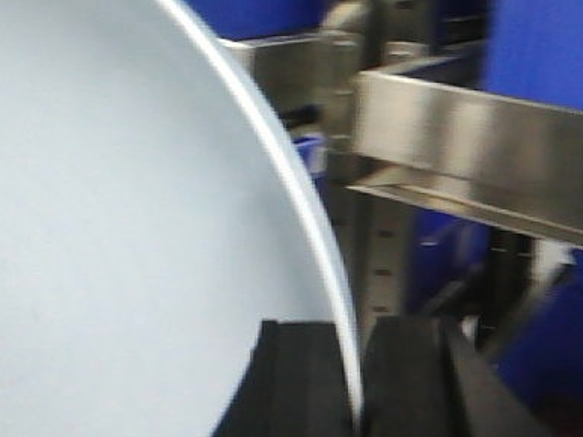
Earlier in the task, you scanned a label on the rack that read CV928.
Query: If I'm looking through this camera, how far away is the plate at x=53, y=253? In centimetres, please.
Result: 15.4 centimeters
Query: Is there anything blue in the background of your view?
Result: Yes, there are blue areas in the background.
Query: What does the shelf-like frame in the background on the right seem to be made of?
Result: Shiny metal
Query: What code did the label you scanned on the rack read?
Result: The label read CV928.
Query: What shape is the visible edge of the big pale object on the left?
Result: Curved, like part of a circle
